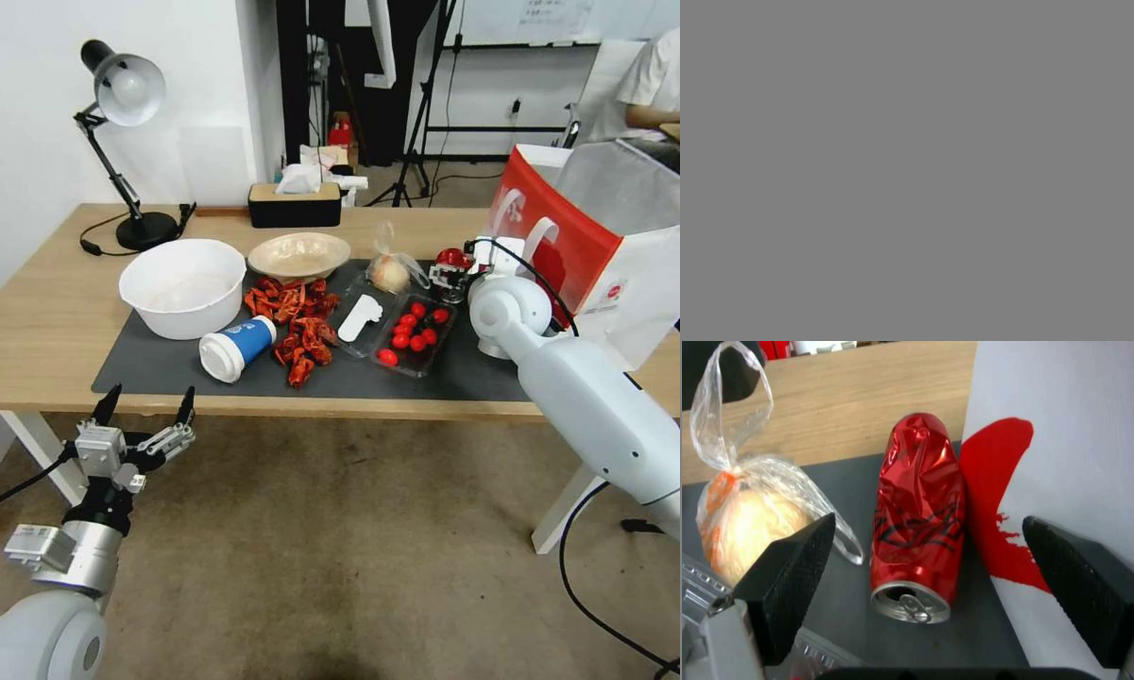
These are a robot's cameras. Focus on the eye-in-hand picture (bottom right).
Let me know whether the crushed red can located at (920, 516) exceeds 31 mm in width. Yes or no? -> Yes.
